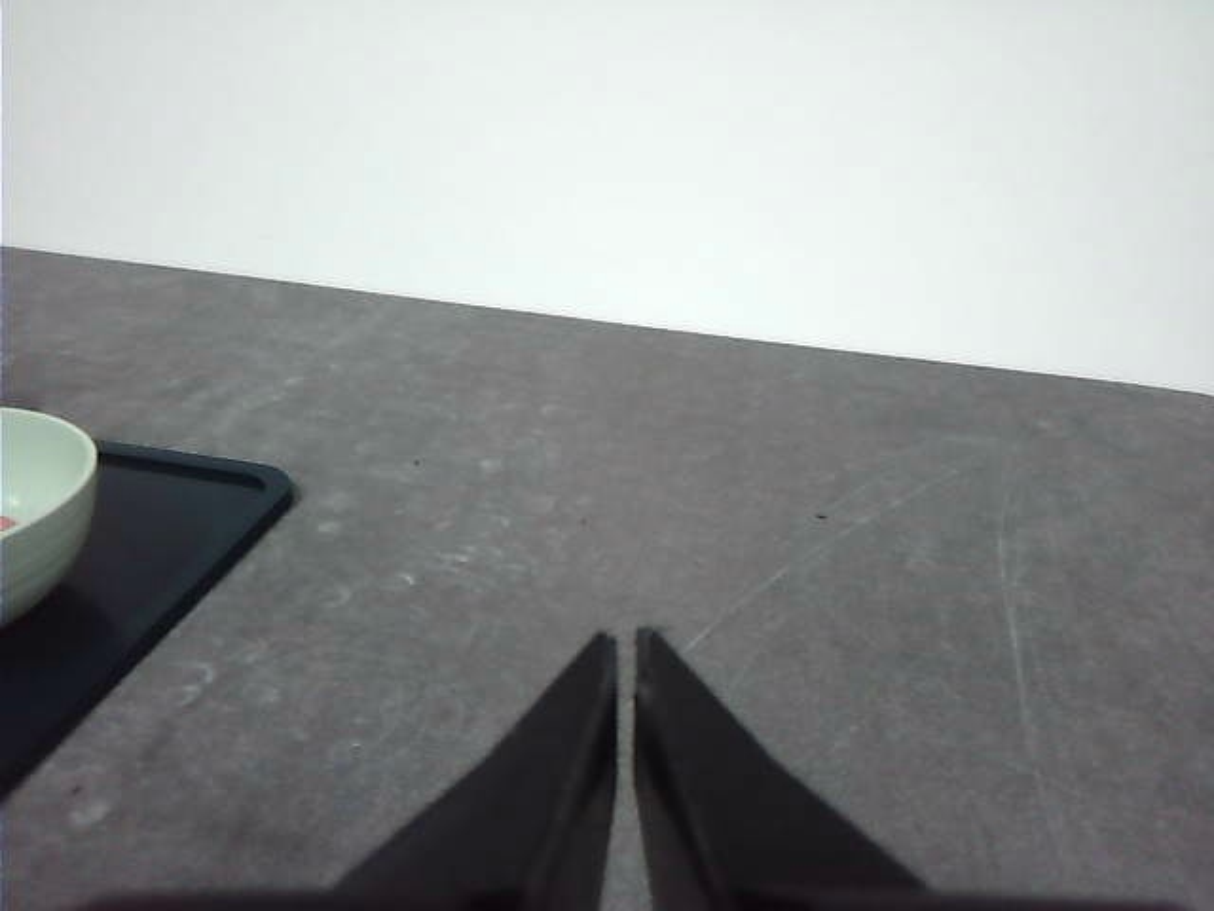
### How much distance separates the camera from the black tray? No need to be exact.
16 inches

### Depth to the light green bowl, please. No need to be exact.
14 inches

